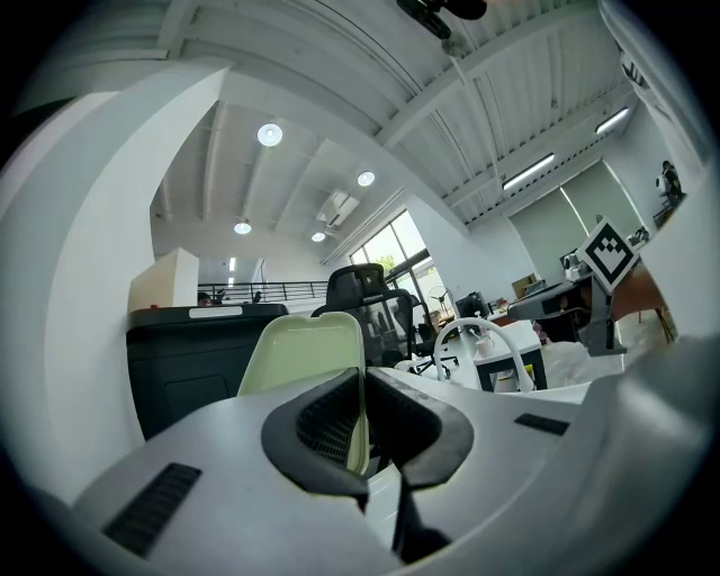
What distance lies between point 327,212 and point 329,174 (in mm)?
1222

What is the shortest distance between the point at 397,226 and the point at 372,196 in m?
1.394

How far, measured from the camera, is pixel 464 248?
4.224 metres

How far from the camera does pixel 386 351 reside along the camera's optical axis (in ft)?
2.604

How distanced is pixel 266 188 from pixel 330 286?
577.4cm

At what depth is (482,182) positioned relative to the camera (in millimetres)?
2275

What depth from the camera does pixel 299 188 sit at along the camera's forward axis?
5.020 metres

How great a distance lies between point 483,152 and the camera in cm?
181.9

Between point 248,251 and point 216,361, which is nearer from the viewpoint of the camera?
point 216,361

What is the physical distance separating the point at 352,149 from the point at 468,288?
4.366m

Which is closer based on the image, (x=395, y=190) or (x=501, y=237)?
(x=501, y=237)

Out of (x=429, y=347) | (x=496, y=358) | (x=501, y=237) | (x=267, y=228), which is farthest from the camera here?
(x=267, y=228)

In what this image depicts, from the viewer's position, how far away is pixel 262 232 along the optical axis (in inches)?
232.68

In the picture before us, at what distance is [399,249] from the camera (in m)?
5.927

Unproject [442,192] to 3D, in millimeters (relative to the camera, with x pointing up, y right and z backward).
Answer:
(1649, 1450, -2623)

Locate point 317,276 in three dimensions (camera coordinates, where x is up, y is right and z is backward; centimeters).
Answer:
(42.1, -179.2, -703.0)

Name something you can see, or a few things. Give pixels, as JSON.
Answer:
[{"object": "pale green dish", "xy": [300, 354]}]

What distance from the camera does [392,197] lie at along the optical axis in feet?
16.967
